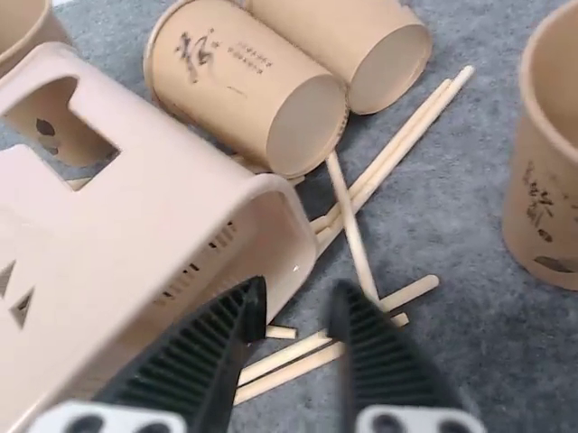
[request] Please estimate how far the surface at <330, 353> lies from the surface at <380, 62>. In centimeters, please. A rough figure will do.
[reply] My estimate is 14 cm.
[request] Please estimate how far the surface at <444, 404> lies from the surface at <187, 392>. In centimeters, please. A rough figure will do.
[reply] My estimate is 5 cm.
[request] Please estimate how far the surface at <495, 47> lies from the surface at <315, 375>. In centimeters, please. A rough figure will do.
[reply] My estimate is 20 cm.
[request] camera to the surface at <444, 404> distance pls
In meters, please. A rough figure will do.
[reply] Approximately 0.08 m.
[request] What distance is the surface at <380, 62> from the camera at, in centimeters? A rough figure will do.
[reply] The camera is 20 cm from the surface at <380, 62>.
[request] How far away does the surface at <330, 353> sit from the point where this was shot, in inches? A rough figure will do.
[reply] It's about 7 in away.
